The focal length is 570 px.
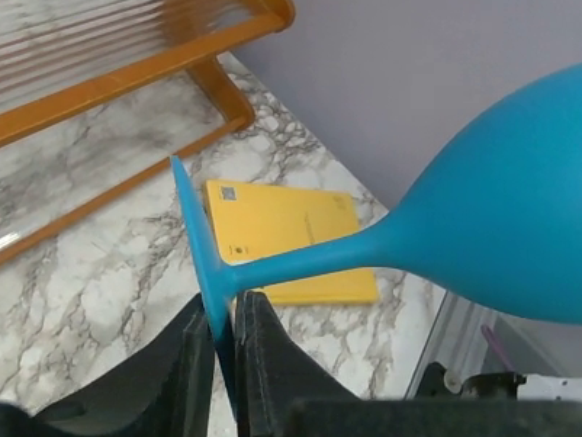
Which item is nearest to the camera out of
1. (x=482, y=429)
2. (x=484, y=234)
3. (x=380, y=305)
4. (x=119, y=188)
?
(x=482, y=429)

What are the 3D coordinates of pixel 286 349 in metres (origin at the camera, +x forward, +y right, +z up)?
(0.100, -0.001, -0.023)

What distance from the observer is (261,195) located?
2.216ft

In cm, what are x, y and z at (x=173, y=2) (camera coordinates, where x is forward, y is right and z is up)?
(66.7, -13.9, 25.5)

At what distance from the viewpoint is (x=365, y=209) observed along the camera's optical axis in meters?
0.792

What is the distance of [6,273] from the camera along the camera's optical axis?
48.2cm

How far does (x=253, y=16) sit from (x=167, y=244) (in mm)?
260

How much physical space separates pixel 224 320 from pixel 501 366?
760 mm

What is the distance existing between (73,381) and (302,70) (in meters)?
0.515

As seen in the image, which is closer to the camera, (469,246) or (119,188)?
(469,246)

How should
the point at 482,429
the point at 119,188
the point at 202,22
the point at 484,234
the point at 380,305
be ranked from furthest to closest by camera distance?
the point at 380,305, the point at 202,22, the point at 119,188, the point at 484,234, the point at 482,429

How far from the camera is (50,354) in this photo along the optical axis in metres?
0.473

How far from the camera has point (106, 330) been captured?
0.511m

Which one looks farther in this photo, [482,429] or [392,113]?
[392,113]

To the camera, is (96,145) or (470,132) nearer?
(470,132)

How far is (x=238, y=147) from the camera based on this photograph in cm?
70.9

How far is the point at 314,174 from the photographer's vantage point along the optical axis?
0.764 metres

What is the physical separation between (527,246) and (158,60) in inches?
15.74

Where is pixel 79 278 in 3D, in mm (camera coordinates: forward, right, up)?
(519, -198, -56)

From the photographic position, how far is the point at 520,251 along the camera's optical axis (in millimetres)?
150

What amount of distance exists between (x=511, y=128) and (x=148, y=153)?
0.520 metres

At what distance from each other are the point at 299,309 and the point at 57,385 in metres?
0.280

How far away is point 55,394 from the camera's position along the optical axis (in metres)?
0.461
